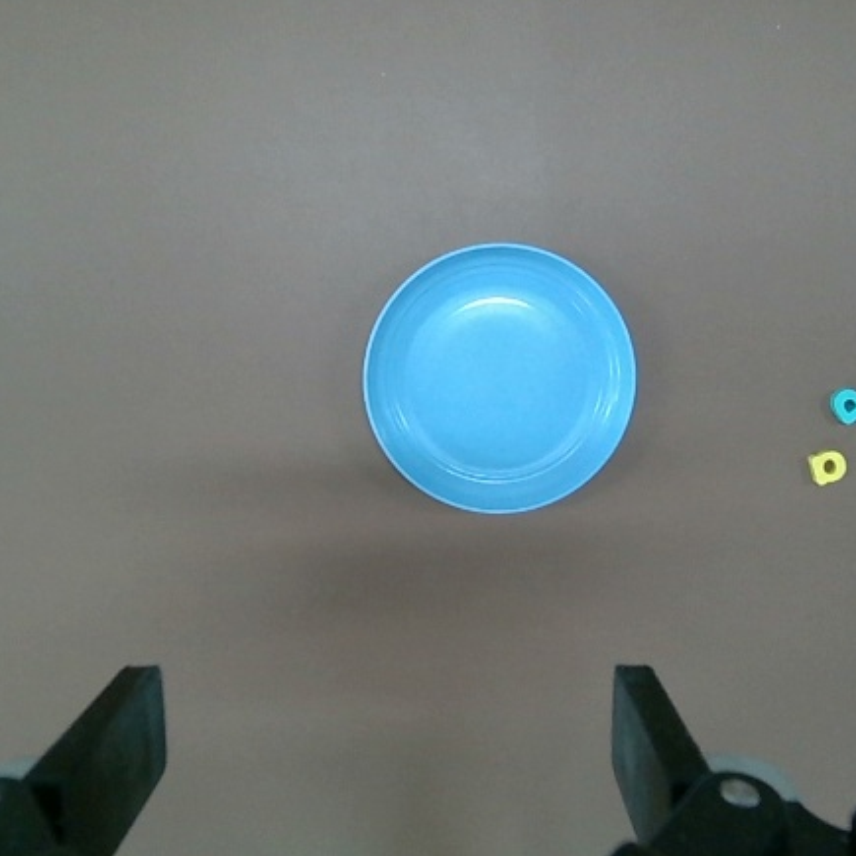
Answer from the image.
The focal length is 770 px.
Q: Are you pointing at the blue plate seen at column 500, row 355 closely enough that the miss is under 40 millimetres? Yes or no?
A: no
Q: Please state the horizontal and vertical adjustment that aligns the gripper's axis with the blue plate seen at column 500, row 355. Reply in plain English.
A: Move 55 millimetres right and 56 millimetres up.
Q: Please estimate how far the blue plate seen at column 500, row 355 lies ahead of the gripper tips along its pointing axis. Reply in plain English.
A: The blue plate seen at column 500, row 355: 410 millimetres.
